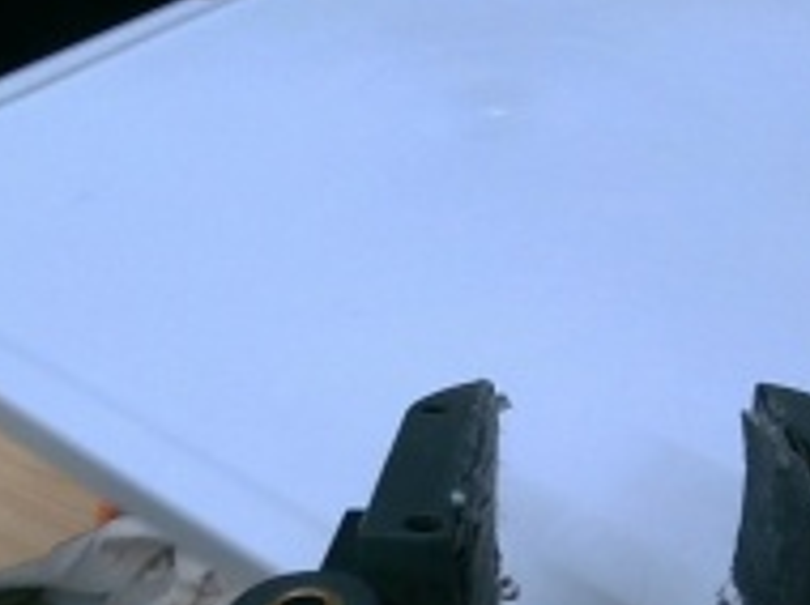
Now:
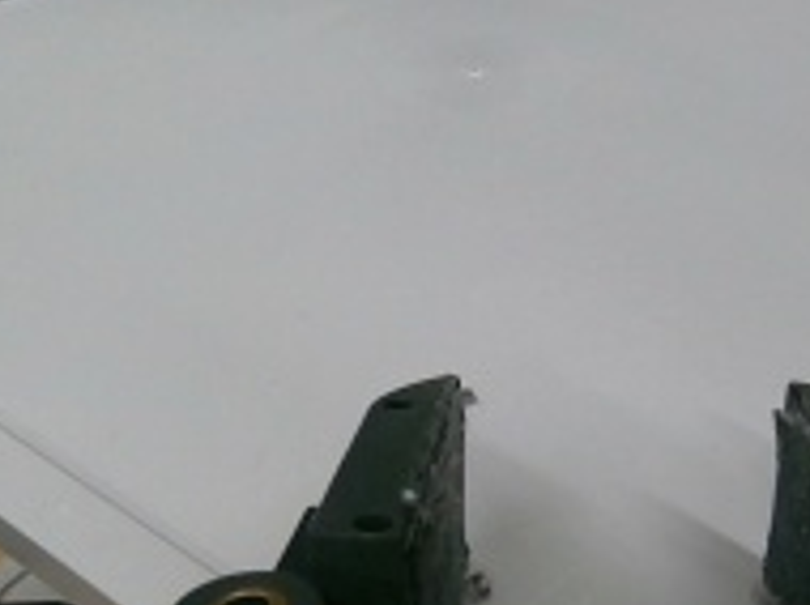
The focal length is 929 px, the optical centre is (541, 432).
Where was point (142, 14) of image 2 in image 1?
[208, 74]
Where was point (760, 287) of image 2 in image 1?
[744, 283]
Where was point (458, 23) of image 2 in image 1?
[482, 70]
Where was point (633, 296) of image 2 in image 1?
[635, 293]
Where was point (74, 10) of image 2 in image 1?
[150, 73]
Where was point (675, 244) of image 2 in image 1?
[671, 250]
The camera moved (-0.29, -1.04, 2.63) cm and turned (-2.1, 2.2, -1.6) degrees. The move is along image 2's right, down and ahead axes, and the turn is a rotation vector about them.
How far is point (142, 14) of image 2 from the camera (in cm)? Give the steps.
Match in image 1: (208, 74)
Lens distortion: small
With the camera's turn undone = (208, 74) rotated by (2.1, -2.2, 1.6) degrees = (173, 19)
Shift in x = 173 − 142 = 31 px
Pixels from centre = 173 − 541 = -368 px
Depth = (focal length × move right − pixels from centre × move ahead) / shift = (929 × (-0.29) − (-368) × 2.63) / 31 = (-269.41 − (-967.84)) / 31 = 698.43 / 31 = 22.5 cm
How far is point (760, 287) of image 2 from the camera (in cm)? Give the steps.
Match in image 1: (744, 283)
Lens distortion: small
With the camera's turn undone = (744, 283) rotated by (2.1, -2.2, 1.6) degrees = (713, 254)
Shift in x = 713 − 760 = -47 px
Pixels from centre = 713 − 541 = 172 px
Depth = (focal length × move right − pixels from centre × move ahead) / shift = (929 × (-0.29) − 172 × 2.63) / (-47) = (-269.41 − 452.36) / (-47) = -721.77 / (-47) = 15.4 cm
